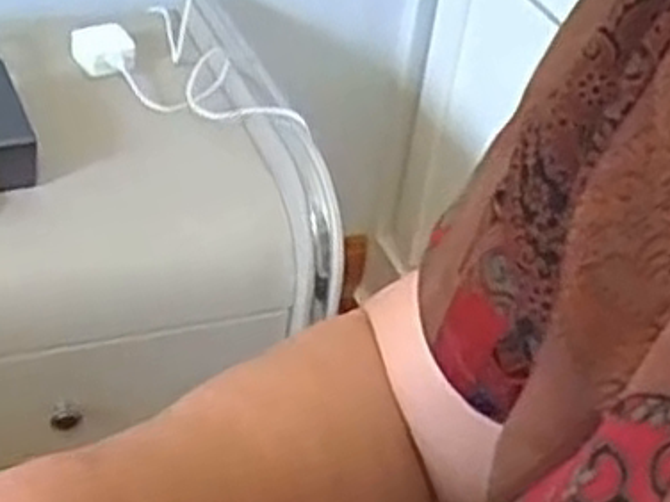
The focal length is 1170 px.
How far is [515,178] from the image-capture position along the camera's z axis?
1.066 feet

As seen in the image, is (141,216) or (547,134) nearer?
(547,134)

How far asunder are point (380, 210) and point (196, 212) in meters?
0.554

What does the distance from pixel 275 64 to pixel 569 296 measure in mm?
998

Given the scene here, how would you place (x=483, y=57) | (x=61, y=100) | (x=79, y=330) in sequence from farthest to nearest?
(x=483, y=57), (x=61, y=100), (x=79, y=330)

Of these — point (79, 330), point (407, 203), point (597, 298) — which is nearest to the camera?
point (597, 298)

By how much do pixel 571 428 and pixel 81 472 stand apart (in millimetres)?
128

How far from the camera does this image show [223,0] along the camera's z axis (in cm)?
114.8

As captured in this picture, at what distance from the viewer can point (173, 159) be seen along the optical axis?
101.4 centimetres

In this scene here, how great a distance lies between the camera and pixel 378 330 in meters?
0.404

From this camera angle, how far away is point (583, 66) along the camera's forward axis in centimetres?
30.4

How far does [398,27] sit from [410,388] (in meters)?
1.024

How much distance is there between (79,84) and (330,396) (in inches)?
30.85

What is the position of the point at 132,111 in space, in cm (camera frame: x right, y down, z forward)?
(-19.4, -13.4, 111.1)

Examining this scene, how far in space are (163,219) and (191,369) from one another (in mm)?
134

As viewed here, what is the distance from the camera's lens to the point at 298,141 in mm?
1019

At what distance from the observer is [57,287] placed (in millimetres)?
943

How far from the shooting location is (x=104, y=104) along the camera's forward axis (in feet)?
3.622

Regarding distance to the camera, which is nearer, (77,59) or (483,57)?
(77,59)

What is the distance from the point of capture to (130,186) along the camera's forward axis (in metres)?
0.988

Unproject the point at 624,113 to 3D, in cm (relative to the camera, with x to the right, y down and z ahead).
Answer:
(7.0, -3.4, 28.5)

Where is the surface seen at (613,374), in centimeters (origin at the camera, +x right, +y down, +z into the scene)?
(7.1, 3.2, 30.4)

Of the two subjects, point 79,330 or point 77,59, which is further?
point 77,59
